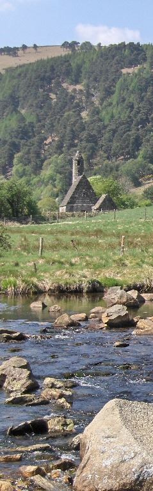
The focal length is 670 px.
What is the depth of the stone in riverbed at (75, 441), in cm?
1407.0
